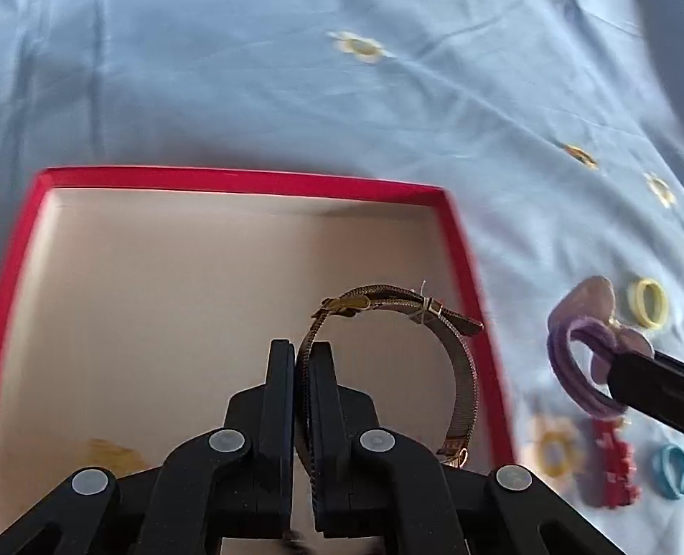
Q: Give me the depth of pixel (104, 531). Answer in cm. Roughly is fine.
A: From the lens, pixel (104, 531) is about 6 cm away.
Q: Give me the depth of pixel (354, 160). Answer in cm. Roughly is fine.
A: From the lens, pixel (354, 160) is about 24 cm away.
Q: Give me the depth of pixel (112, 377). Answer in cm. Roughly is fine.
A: From the lens, pixel (112, 377) is about 16 cm away.
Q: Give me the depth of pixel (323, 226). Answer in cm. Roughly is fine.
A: From the lens, pixel (323, 226) is about 23 cm away.
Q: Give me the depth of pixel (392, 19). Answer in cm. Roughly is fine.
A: From the lens, pixel (392, 19) is about 33 cm away.
